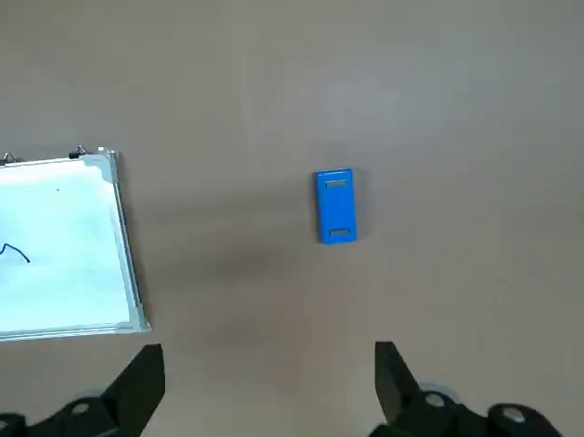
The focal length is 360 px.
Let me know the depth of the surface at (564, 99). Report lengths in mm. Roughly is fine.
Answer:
505 millimetres.
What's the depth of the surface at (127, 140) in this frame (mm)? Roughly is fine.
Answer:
543 millimetres.
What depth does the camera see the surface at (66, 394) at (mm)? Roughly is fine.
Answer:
638 millimetres.
